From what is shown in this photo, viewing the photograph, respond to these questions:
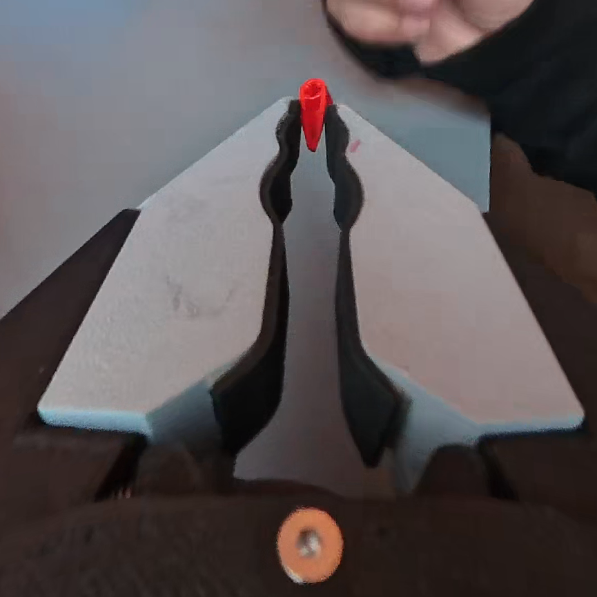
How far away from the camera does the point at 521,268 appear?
84mm

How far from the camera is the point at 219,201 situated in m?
0.096

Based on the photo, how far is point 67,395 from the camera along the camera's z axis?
0.237 feet

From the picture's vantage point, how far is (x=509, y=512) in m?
0.059

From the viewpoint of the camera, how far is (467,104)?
299mm

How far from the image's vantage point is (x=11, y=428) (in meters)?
0.070

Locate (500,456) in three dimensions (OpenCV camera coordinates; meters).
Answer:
(0.022, 0.016, 0.067)

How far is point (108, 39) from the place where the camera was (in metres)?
0.222

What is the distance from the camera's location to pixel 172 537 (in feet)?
0.190

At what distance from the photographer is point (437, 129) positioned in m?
0.277
